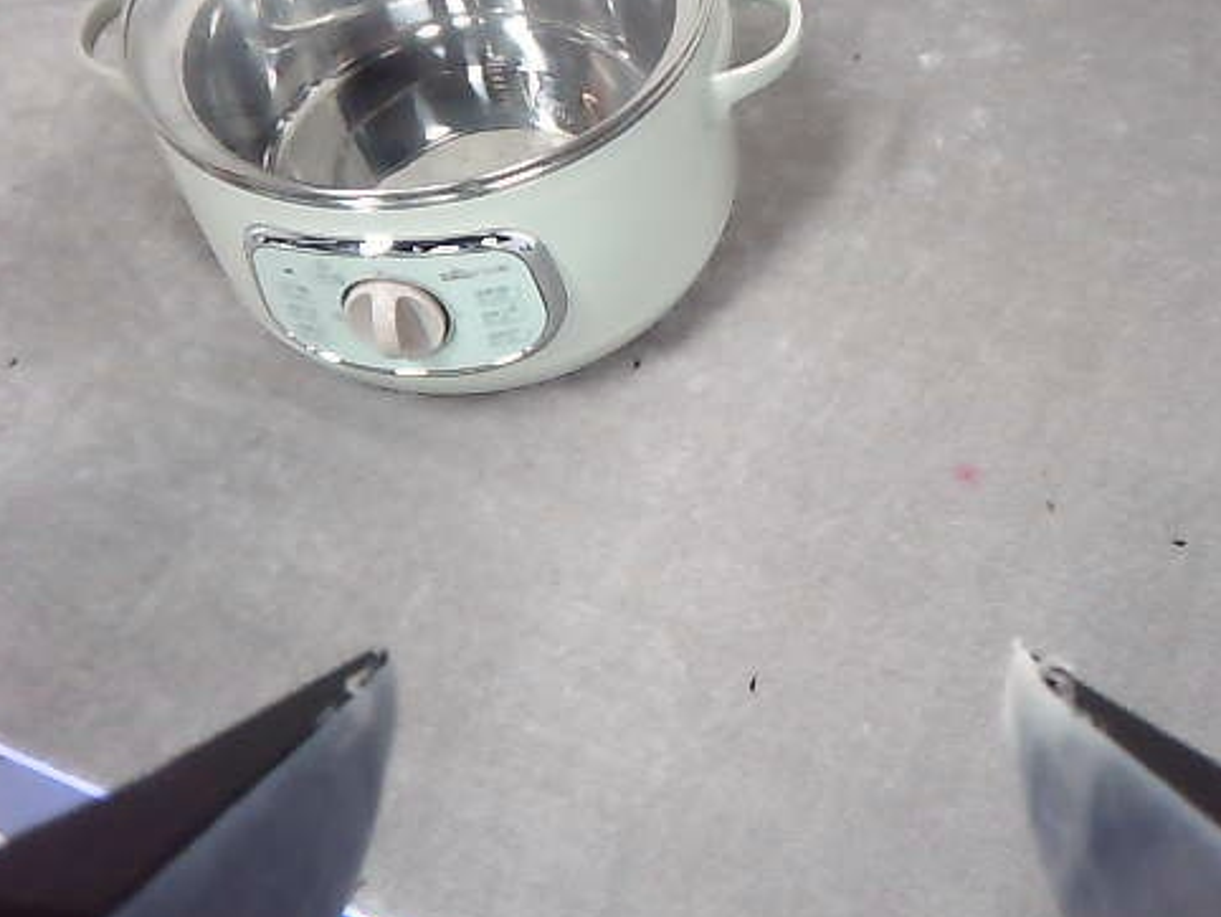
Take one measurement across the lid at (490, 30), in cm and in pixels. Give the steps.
True span ≈ 23.6 cm
Endpoints: (125, 30), (702, 30)
Span in the image = 702 - 125 = 577 px
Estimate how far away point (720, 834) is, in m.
0.42
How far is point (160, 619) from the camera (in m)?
0.47
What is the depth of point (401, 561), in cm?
48.2
